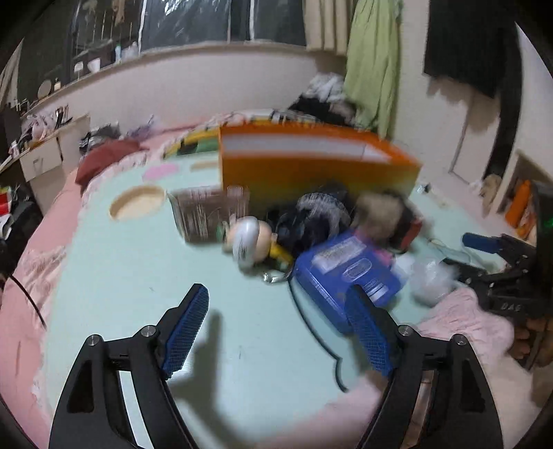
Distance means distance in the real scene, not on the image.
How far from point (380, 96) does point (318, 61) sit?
0.601 metres

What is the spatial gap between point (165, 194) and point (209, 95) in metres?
1.273

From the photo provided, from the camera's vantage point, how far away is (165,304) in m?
0.135

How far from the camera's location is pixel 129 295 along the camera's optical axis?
0.134 metres

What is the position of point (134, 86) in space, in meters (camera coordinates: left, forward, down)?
(0.899, 0.898, -0.936)

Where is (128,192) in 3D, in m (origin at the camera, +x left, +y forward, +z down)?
(0.201, 0.238, -0.054)

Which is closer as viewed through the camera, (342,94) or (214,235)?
(214,235)

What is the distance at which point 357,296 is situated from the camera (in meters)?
0.095

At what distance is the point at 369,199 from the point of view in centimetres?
19.5

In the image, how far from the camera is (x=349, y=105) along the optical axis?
1191 mm

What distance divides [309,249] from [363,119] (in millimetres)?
1320

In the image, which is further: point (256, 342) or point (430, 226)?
point (430, 226)

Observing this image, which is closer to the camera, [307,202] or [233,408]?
[233,408]

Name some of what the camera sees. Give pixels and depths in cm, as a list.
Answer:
- white label (340, 255): 15.8 cm
- silver cap (247, 241): 15.6 cm

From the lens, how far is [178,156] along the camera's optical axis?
1.082 ft

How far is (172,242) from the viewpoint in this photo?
7.18 inches

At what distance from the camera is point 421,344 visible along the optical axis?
5.9 centimetres

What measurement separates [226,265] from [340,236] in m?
0.097
